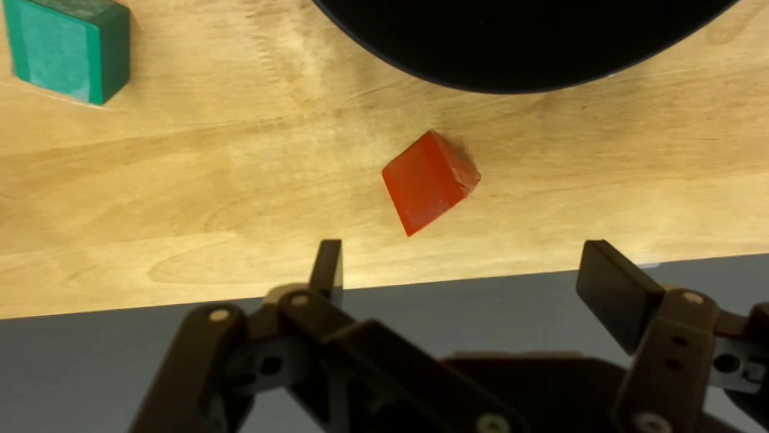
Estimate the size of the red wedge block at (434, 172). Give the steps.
Actual size ≈ 4.9 cm
Endpoints: (394, 203), (462, 152)
Size in the image = sqrt((462 - 394)^2 + (203 - 152)^2) = 85 px
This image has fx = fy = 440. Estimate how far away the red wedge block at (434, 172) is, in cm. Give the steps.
Distance = focal length * actual size / size in the image = 440 * 4.9 / 85 = 25.4 cm
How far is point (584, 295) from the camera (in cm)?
15.8
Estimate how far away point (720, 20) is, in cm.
20.2
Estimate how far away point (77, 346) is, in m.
0.37
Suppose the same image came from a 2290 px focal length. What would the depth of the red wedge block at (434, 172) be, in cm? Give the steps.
Distance = focal length * actual size / size in the image = 2290 * 4.9 / 85 = 132.0 cm
